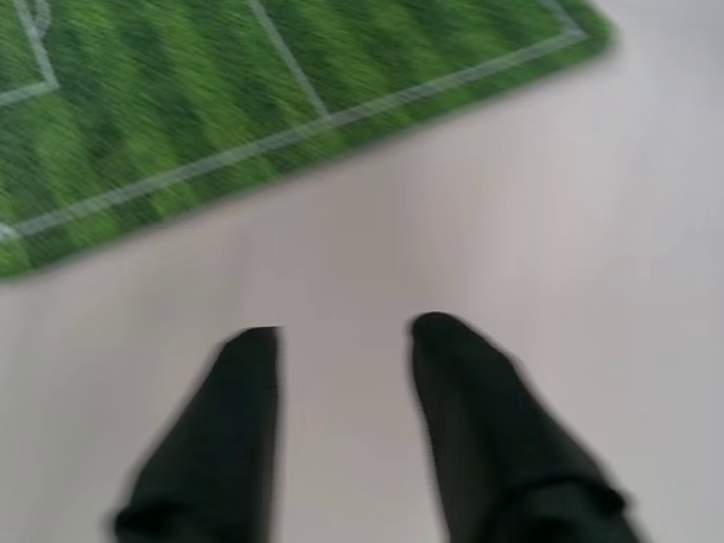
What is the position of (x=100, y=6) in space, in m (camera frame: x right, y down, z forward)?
(-0.087, -0.089, 0.184)

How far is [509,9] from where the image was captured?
21.7 centimetres

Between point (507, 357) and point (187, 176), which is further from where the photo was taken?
point (187, 176)

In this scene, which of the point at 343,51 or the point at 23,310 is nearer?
the point at 23,310

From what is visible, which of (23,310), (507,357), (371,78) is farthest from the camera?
(371,78)

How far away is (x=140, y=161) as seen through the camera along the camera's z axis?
0.537 ft

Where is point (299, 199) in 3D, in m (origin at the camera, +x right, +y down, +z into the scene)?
(-0.019, -0.021, 0.167)

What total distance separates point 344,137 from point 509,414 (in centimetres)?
12.7

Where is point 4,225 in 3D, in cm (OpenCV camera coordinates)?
(-10.0, -1.3, 15.0)

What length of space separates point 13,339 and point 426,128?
0.136 metres

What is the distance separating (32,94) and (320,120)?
0.293 feet

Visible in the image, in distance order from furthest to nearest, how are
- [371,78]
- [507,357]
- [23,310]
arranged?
[371,78] > [23,310] > [507,357]

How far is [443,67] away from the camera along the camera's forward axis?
19.9cm

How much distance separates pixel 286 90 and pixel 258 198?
43mm

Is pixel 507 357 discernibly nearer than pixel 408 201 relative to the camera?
Yes

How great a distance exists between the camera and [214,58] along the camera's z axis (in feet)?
0.606

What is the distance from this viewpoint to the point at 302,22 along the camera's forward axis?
0.199 m

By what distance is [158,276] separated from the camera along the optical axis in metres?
0.149

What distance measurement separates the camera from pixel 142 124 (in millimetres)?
169

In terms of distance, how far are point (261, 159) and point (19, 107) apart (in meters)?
0.076

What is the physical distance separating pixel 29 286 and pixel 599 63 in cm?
20.3

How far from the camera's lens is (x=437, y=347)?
85 mm

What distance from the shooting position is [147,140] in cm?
16.7
